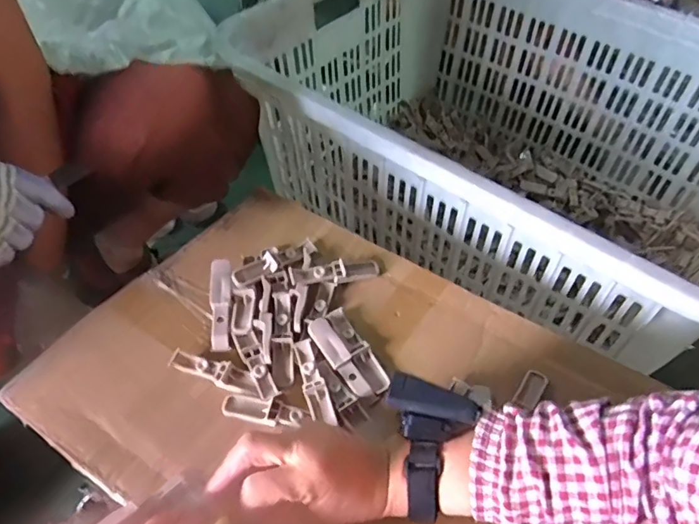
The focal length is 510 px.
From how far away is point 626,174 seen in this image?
3.250 ft

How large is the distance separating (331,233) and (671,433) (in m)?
0.40

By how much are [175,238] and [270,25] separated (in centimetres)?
47.1

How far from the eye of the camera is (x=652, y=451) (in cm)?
30.2

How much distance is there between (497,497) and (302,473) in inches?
5.43

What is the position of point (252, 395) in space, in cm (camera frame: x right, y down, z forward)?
(-9.2, 12.8, 48.3)

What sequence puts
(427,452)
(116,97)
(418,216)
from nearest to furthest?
(427,452)
(116,97)
(418,216)

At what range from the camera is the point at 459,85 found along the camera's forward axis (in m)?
1.14

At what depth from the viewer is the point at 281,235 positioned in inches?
23.82

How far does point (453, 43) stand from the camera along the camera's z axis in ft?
3.57

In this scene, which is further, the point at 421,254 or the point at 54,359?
the point at 421,254

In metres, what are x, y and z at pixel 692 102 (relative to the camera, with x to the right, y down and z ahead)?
(0.584, -0.269, 0.841)

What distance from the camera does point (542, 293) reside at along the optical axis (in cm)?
63.3

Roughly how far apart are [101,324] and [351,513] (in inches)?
13.04

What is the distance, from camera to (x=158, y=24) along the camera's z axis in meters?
1.42

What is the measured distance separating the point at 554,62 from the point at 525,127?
0.505 feet

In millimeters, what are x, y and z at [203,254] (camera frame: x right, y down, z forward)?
(-165, -8, 591)

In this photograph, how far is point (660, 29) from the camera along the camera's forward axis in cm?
81.3

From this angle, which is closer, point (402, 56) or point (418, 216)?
point (418, 216)

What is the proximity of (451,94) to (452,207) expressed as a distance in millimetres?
605

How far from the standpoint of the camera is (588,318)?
609 mm

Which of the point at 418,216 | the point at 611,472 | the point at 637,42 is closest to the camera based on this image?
the point at 611,472

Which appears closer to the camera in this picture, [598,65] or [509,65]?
[598,65]
